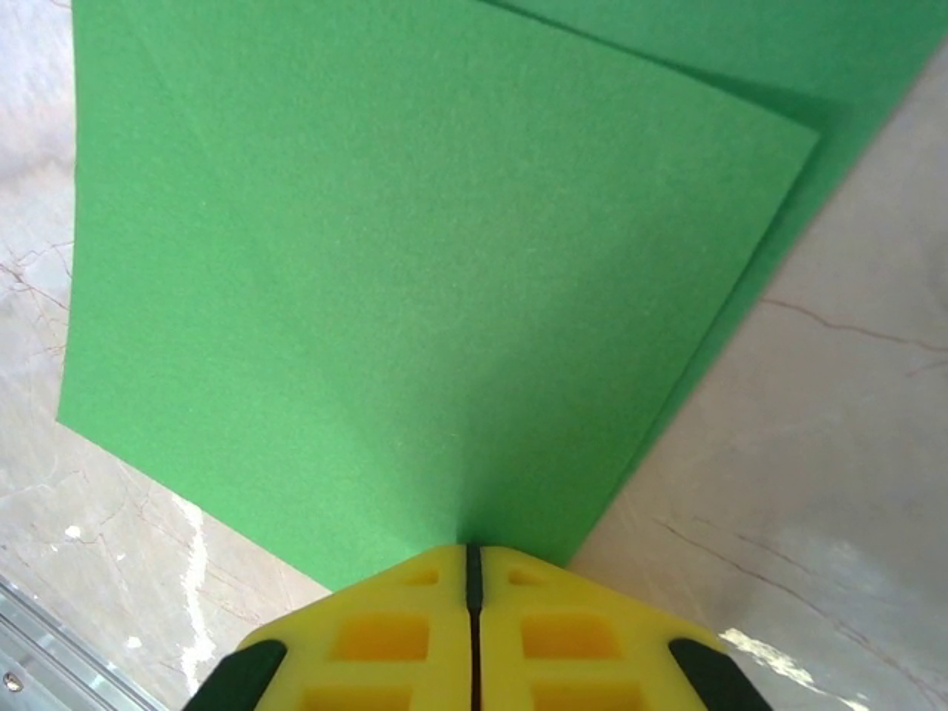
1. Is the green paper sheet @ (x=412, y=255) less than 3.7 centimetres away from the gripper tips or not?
No
